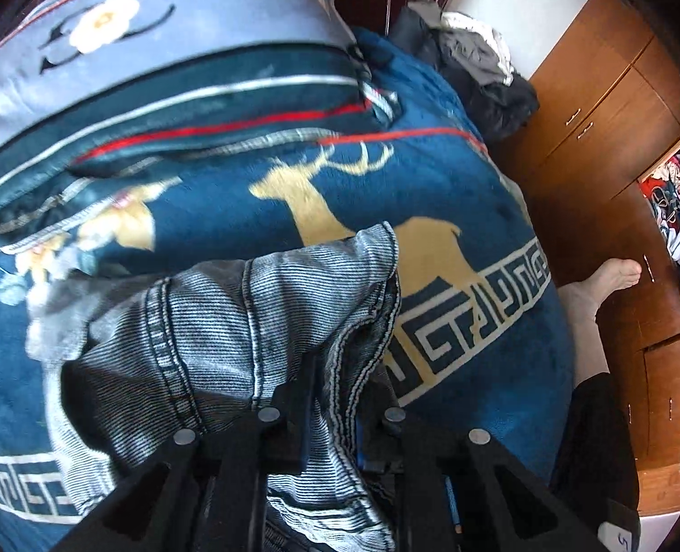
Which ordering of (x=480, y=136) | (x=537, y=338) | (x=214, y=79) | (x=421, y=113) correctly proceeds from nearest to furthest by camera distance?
(x=214, y=79), (x=537, y=338), (x=421, y=113), (x=480, y=136)

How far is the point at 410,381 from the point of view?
18.7 cm

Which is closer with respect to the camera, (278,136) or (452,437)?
(452,437)

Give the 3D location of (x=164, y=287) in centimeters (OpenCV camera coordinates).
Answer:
(-8.1, 0.5, 10.9)

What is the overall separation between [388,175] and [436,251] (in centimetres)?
8.5

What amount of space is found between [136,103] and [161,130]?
43 mm

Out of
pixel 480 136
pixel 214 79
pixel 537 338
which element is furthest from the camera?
pixel 480 136

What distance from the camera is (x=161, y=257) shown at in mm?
172

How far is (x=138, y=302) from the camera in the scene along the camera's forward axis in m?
0.107

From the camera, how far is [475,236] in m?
0.252

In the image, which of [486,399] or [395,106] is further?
[395,106]

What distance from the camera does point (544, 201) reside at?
1027 millimetres

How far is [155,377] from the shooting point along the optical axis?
100mm

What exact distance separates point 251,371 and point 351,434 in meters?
0.050

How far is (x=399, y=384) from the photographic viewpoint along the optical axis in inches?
7.27

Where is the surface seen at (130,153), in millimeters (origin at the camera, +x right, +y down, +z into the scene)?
(-191, -117, 181)

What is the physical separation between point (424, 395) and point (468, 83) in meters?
0.595

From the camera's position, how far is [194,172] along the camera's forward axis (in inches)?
7.84

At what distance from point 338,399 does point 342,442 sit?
0.017 meters

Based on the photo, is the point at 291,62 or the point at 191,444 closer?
the point at 191,444

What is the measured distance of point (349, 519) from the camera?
0.242ft

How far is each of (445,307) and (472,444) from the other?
166mm

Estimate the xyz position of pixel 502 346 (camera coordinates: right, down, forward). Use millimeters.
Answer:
(153, 64, 219)
